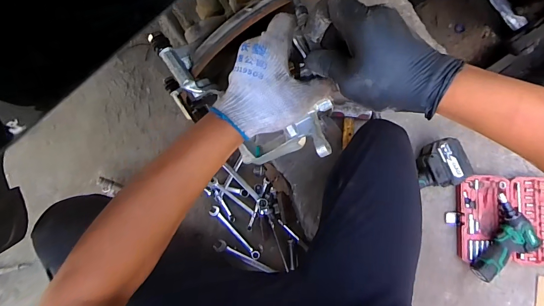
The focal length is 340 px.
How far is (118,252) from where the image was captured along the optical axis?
1.194 feet

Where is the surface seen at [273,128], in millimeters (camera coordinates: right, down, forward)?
(2, -30, 407)

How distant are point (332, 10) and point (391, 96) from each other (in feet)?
0.34

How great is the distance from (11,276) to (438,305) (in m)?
1.26

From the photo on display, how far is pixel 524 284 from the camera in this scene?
1059 mm

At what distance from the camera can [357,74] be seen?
0.33 m

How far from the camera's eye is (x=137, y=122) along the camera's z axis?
3.466 ft

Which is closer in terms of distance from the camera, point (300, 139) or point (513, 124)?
point (513, 124)

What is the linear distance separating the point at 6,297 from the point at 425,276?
1.24 meters

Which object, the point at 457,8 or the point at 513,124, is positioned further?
the point at 457,8

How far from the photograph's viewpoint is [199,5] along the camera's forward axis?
0.69 meters

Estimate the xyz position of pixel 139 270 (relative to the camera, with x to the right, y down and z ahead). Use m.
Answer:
(-0.147, 0.130, 0.379)

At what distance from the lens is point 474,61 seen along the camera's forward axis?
1.65 meters

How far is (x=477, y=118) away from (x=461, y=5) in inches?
63.46

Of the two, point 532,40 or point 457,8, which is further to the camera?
point 457,8

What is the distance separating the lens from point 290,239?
1.04 metres

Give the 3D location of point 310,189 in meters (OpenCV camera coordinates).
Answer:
(0.115, 0.109, 1.021)

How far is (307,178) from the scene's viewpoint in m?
1.02

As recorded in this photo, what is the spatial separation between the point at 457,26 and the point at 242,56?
1.62 meters

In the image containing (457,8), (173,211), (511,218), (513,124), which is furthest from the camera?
(457,8)

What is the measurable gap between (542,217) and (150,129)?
125.0cm

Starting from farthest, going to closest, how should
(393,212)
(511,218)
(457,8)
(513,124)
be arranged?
(457,8), (511,218), (393,212), (513,124)

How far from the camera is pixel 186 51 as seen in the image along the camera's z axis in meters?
0.48
